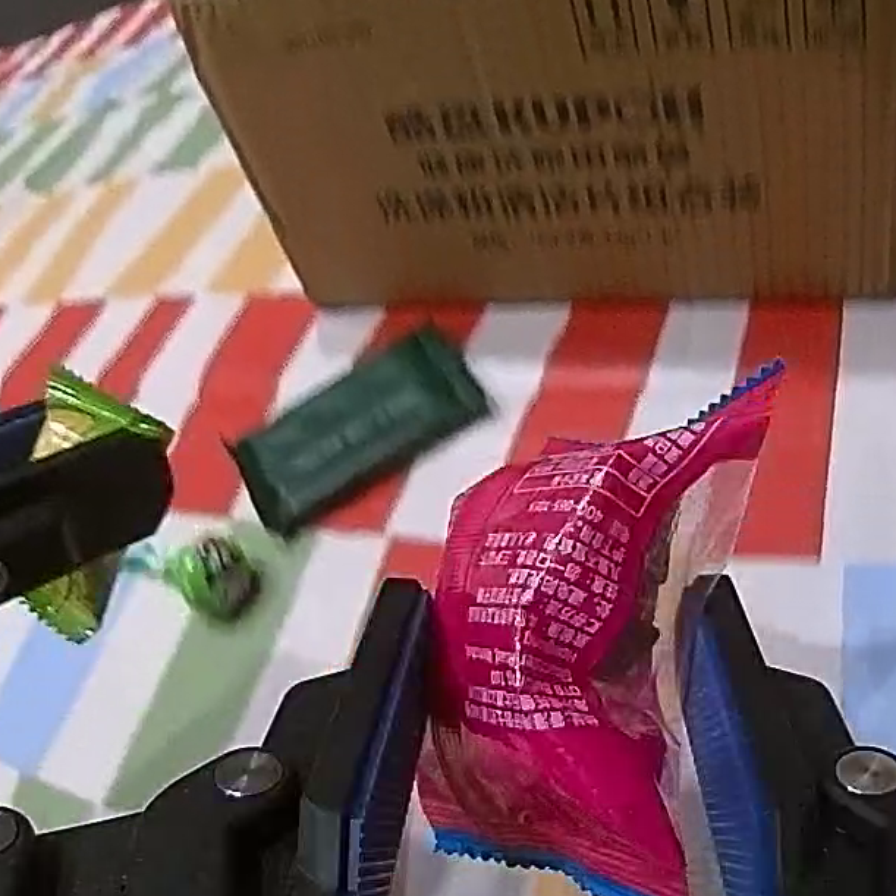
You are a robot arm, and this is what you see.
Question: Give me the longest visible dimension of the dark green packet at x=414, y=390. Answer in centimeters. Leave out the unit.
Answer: 8.8

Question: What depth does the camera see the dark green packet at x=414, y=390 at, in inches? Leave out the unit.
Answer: 12.2

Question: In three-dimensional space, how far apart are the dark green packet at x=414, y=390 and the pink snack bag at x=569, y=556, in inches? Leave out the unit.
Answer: 8.2

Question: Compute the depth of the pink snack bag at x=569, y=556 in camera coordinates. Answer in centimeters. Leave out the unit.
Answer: 10.8

